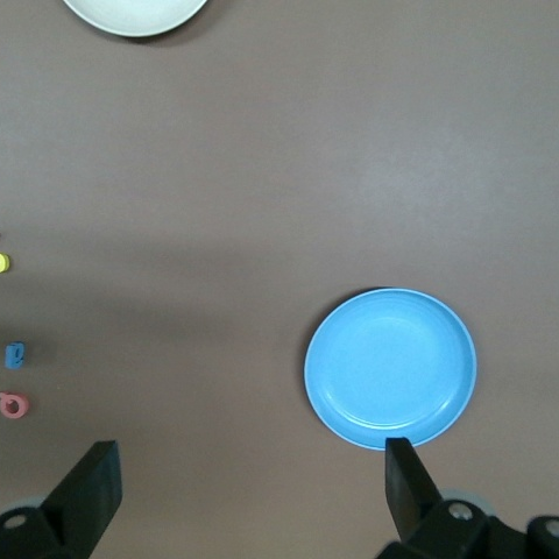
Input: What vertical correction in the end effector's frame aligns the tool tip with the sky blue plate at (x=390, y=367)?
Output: 8.6 cm down.
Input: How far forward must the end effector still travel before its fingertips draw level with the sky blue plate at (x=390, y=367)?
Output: Approx. 36.7 cm.
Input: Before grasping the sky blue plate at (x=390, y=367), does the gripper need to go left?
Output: No
